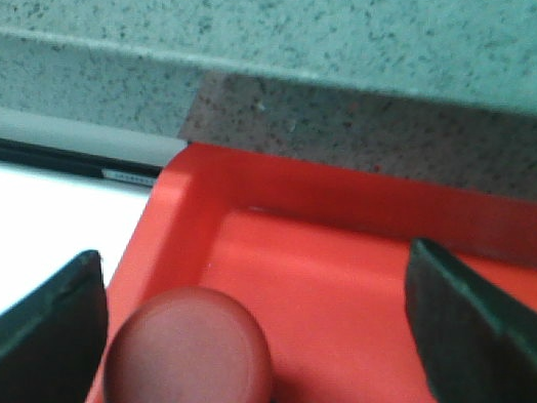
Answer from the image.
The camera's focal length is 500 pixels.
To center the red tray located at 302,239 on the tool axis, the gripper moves 1.8 centimetres right and 4.2 centimetres down.
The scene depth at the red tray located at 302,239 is 21.4 centimetres.
